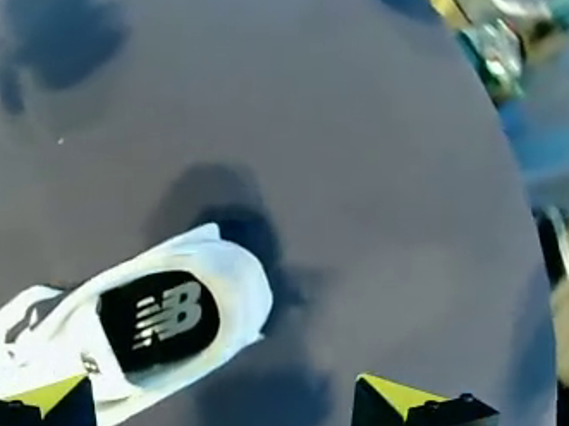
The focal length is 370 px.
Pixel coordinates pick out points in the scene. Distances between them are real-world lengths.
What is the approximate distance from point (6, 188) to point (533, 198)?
2.796 feet

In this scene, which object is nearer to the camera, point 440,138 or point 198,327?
point 198,327

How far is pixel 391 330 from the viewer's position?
285 mm

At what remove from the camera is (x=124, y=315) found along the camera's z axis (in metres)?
0.215

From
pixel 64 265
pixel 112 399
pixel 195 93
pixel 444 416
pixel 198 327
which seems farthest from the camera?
pixel 195 93

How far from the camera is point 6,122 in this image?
24.8cm

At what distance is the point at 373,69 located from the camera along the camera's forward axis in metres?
0.309

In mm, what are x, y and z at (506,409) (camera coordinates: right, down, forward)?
(253, 201, 300)

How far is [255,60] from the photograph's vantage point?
29.1 centimetres

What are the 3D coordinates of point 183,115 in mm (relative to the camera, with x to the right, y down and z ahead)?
(-79, -79, 276)

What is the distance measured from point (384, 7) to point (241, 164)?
0.227 meters

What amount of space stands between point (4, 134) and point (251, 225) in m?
0.236

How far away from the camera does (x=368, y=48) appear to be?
31.2 centimetres

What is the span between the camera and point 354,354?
278 millimetres

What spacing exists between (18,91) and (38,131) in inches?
2.08

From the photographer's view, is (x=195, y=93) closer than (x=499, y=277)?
Yes

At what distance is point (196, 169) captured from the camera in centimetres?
27.3

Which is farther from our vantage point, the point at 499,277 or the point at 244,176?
the point at 499,277

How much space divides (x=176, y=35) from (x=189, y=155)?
0.377 feet

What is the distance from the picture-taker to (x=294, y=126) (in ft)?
0.951

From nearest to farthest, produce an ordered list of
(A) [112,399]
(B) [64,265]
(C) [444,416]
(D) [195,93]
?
(C) [444,416] → (A) [112,399] → (B) [64,265] → (D) [195,93]

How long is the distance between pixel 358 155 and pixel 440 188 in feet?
0.275

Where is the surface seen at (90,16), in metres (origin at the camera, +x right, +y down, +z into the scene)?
(-0.173, -0.193, 0.272)
